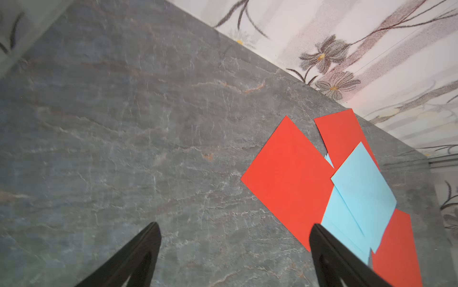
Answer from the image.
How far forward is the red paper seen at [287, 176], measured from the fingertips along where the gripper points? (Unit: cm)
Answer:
20.8 cm
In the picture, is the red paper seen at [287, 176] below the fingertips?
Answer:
no
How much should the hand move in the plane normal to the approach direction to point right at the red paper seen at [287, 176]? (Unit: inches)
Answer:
4.5 in right / 4.9 in down
